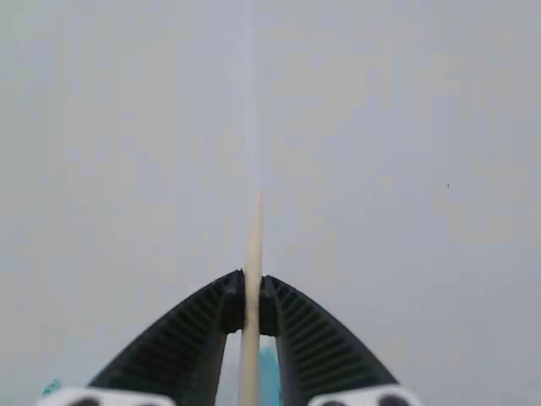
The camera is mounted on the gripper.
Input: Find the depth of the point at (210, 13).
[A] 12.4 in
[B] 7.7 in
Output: A
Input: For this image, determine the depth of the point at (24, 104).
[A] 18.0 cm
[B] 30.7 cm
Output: B
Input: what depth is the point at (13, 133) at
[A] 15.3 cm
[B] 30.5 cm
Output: B
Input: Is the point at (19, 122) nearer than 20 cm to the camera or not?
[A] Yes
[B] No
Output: B
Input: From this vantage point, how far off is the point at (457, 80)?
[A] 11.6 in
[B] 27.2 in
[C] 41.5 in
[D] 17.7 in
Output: A
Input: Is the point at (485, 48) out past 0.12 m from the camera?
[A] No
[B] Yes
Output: B
